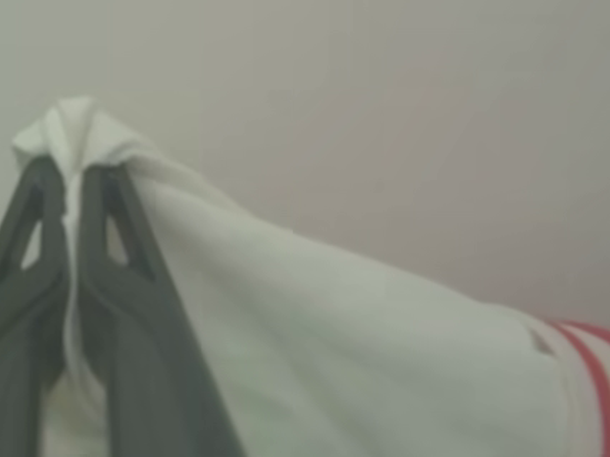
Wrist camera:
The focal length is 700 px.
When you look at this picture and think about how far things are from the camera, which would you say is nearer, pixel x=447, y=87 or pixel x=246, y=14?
Pixel x=246, y=14, by the look of it.
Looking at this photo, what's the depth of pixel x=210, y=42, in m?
That's 0.347 metres.
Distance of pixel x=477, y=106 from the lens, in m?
It's roughly 0.424 metres from the lens.
